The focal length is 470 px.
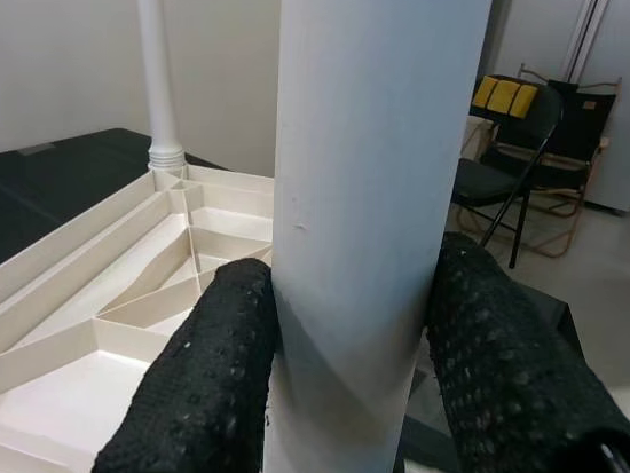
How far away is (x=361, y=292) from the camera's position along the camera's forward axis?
8.1 centimetres

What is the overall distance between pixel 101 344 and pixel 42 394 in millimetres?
57

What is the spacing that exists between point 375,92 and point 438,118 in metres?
0.011

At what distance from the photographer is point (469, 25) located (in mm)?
69

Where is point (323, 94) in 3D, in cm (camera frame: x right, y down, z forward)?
(0.1, -2.1, 7.0)

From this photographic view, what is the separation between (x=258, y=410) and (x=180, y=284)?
0.393m

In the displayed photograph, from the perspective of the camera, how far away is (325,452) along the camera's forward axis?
0.321 feet

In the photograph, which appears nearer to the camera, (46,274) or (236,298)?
(236,298)

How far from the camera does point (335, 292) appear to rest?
3.23 inches

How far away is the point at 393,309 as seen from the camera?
3.31 inches

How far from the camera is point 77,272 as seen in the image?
461mm

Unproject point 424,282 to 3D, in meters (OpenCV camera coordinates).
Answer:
(0.020, 0.008, 0.085)

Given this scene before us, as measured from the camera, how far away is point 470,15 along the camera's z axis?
6.8 cm

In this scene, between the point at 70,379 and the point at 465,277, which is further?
the point at 70,379

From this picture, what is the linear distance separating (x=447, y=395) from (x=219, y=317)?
0.040 meters

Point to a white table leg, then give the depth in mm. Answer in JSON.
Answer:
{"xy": [373, 184], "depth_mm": 73}

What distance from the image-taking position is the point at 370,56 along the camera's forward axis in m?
0.066

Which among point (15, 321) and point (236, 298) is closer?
point (236, 298)
